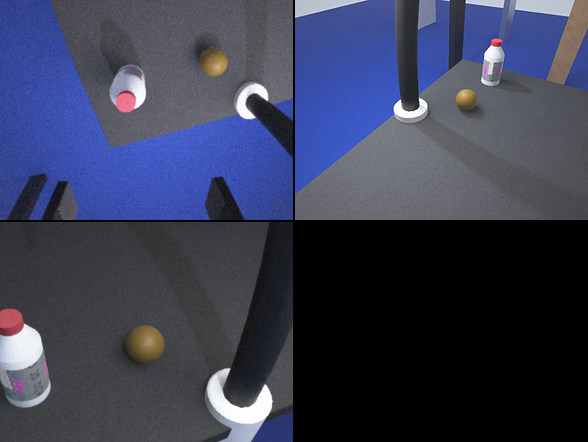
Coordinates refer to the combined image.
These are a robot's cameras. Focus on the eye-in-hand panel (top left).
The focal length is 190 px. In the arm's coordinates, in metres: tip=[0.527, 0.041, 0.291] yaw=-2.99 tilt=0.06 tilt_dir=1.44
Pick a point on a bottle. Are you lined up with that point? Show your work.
Bottle: pixel (128, 88)
Spot straight below the gripper: (140, 83)
Gap right in the picture ≈ -0.019 m
Gap up in the picture ≈ -0.002 m
Picture right, in the arm's axes = (cos(yaw), sin(yaw)) = (cos(-2.99), sin(-2.99)) = (-0.989, -0.151)
Picture up, in the arm's axes = (-sin(yaw), cos(yaw)) = (0.151, -0.989)
Move = gap right × picture right + gap up × picture up = -0.019 × (-0.989, -0.151) + (-0.002) × (0.151, -0.989) = (0.018, 0.005) m
Target = tip + move = (0.527, 0.041) + (0.018, 0.005) = (0.545, 0.046) m
Length of the move = √(0.018² + 0.005²) = 0.019 m
Lined up (within 0.02 m)? 0.019 < 0.02, so yes
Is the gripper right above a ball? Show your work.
Ball: pixel (213, 61)
Spot straight below the gripper: (140, 83)
Gap right in the picture ≈ 0.134 m
Gap up in the picture ≈ 0.031 m
Picture right, in the arm's axes = (cos(yaw), sin(yaw)) = (cos(-2.99), sin(-2.99)) = (-0.989, -0.151)
Picture up, in the arm's axes = (-sin(yaw), cos(yaw)) = (0.151, -0.989)
Move = gap right × picture right + gap up × picture up = 0.134 × (-0.989, -0.151) + 0.031 × (0.151, -0.989) = (-0.128, -0.051) m
Target = tip + move = (0.527, 0.041) + (-0.128, -0.051) = (0.399, -0.010) m
Length of the move = √((-0.128)² + (-0.051)²) = 0.138 m
Lined up (within 0.02 m)? 0.138 ≥ 0.02, so no
